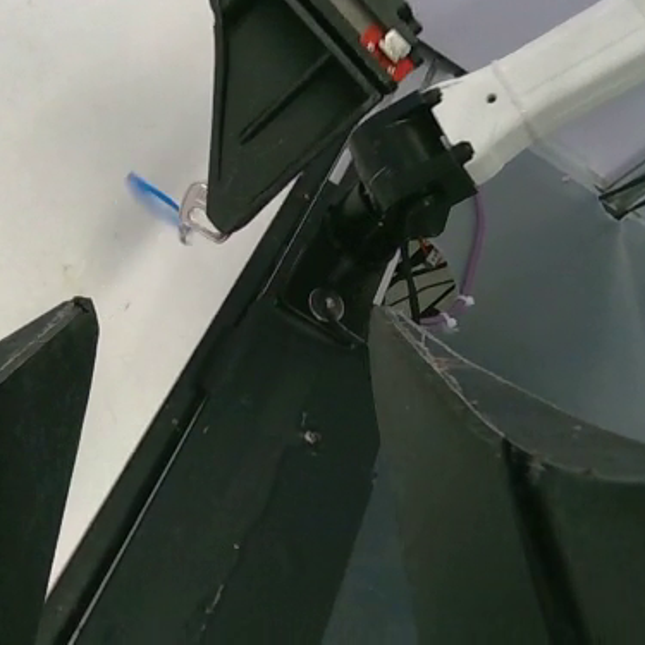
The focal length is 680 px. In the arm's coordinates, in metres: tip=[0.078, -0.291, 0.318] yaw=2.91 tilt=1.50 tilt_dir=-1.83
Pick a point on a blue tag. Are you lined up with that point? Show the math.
Blue tag: pixel (152, 193)
Where the gripper would land if it went straight down: (47, 550)
Gap right in the image ≈ 0.031 m
Gap up in the image ≈ 0.258 m
Image right, in the arm's axes = (cos(yaw), sin(yaw)) = (cos(2.91), sin(2.91)) = (-0.973, 0.230)
Image up, in the arm's axes = (-sin(yaw), cos(yaw)) = (-0.230, -0.973)
Move = gap right × image right + gap up × image up = 0.031 × (-0.973, 0.230) + 0.258 × (-0.230, -0.973) = (-0.090, -0.244) m
Target = tip + move = (0.078, -0.291) + (-0.090, -0.244) = (-0.012, -0.535) m
Length of the move = √((-0.090)² + (-0.244)²) = 0.260 m
Lined up (within 0.02 m)? 0.260 ≥ 0.02, so no
